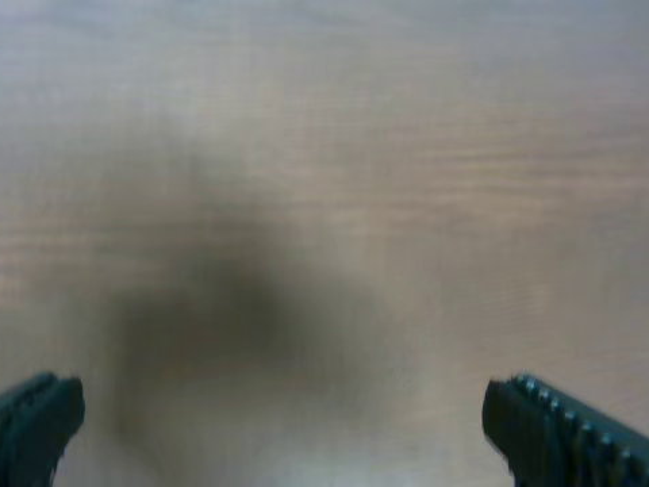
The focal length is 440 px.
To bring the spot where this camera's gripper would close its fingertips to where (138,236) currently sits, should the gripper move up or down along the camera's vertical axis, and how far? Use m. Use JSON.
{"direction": "up", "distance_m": 0.038}

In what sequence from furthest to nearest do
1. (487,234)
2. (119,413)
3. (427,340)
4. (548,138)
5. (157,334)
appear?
(548,138), (487,234), (427,340), (157,334), (119,413)

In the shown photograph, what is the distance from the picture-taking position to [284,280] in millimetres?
254

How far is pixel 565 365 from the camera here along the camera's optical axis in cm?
26.1

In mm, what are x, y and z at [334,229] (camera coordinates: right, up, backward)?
(6, 9, -276)

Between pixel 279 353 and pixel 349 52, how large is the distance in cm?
24.9

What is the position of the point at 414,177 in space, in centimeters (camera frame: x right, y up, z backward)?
(6.0, 4.5, -30.6)

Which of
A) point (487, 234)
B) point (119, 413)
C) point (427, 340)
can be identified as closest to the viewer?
point (119, 413)

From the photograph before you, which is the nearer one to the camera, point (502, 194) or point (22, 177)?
point (22, 177)

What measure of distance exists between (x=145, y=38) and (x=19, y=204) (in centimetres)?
16.2

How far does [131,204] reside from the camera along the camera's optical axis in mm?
259

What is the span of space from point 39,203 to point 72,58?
0.409ft

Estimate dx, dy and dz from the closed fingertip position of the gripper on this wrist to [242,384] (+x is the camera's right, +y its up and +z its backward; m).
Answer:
(-0.033, -0.039, -0.128)

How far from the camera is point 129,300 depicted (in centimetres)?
23.1

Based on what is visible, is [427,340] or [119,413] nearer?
[119,413]

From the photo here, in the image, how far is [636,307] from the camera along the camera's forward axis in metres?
0.289

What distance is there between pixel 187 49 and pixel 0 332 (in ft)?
0.770

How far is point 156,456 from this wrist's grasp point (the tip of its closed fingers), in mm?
143

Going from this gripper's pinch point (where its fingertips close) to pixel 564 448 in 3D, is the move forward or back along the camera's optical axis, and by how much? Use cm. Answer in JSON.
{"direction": "back", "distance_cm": 1.7}

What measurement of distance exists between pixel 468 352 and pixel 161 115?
0.811ft

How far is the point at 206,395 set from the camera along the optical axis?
217 millimetres

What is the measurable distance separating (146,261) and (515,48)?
355 millimetres

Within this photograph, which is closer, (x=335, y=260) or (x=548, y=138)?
(x=335, y=260)

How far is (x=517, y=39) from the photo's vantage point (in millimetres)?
399

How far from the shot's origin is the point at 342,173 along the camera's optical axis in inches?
11.72

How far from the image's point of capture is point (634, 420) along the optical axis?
25.4cm

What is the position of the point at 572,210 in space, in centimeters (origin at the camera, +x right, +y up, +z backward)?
(17.1, 2.3, -31.8)
